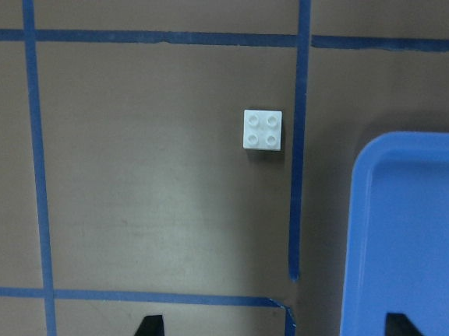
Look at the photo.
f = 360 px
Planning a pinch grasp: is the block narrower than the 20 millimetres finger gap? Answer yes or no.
No
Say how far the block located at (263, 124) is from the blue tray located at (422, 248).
182 millimetres
